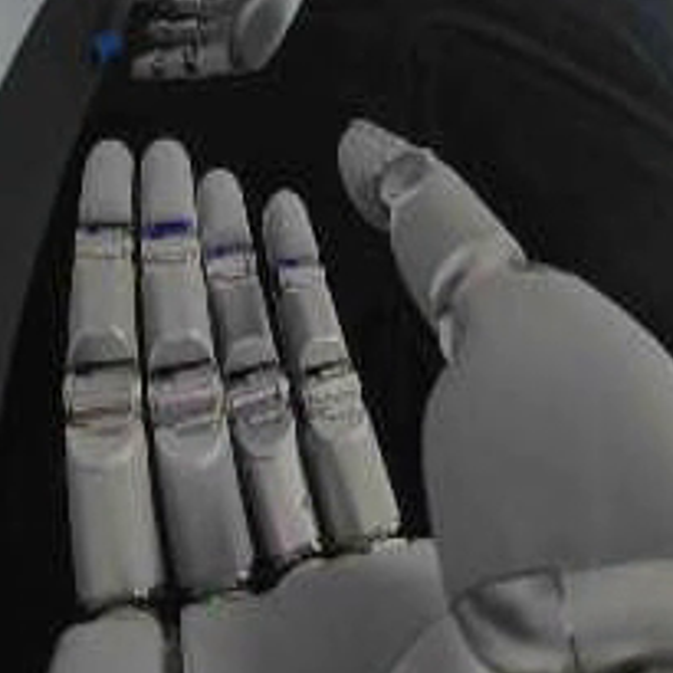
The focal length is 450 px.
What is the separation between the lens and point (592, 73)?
101.6 cm

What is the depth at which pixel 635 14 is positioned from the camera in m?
1.20

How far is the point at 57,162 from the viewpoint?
1.046ft

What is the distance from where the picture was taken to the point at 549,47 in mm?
998

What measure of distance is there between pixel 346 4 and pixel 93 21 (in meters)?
0.70

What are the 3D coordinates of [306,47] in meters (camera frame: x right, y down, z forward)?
(-0.069, -0.455, 0.806)

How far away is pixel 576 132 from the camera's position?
931 millimetres

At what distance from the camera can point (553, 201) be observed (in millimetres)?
856

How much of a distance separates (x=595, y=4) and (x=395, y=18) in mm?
823

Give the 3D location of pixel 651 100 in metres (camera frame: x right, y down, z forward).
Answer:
(0.971, -0.588, 1.068)

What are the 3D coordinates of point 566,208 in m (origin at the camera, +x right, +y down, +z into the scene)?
(0.496, -0.221, 0.859)

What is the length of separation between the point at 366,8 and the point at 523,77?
0.41 m

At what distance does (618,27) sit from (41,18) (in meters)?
1.59

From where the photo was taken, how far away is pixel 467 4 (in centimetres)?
95.7

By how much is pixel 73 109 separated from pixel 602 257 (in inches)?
37.94

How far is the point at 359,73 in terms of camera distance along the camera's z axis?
2.691 ft

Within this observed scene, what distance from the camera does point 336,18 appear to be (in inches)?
33.24
